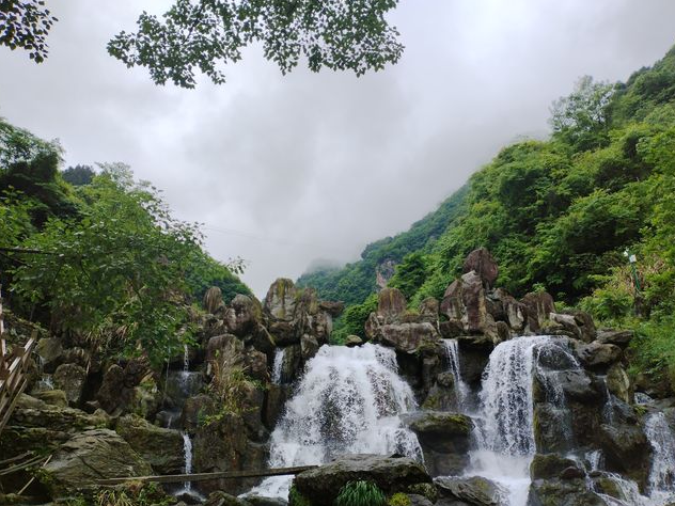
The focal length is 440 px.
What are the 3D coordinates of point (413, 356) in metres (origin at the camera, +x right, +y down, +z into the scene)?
(3.36, 4.54, 19.46)

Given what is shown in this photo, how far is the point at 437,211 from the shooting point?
67.5 metres

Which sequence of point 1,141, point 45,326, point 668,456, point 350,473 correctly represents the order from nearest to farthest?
1. point 350,473
2. point 668,456
3. point 45,326
4. point 1,141

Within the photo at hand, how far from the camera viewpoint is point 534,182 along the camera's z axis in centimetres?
2943

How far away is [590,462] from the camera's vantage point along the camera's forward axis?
38.6 feet

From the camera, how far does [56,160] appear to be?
77.4 ft

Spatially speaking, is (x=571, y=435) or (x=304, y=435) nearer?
(x=571, y=435)

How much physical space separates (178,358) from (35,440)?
11.7 m

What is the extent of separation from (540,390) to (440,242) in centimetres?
2960

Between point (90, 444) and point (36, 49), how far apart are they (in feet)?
20.6

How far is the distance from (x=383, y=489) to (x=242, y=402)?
386 inches

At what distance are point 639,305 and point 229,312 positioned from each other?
17084 millimetres

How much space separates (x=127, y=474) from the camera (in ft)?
25.0

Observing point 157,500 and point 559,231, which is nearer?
point 157,500

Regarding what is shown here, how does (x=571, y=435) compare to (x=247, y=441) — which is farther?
(x=247, y=441)

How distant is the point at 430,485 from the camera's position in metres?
7.13

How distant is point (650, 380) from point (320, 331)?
12793 millimetres

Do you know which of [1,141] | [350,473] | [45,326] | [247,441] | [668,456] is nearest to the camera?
[350,473]

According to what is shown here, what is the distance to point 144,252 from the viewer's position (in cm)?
555

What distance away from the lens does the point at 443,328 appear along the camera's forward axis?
20.1 m

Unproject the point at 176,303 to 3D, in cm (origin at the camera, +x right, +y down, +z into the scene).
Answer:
(-252, 80, 695)

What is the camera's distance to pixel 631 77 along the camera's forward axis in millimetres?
44879

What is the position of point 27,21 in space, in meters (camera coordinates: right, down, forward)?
(-3.14, -2.34, 4.49)
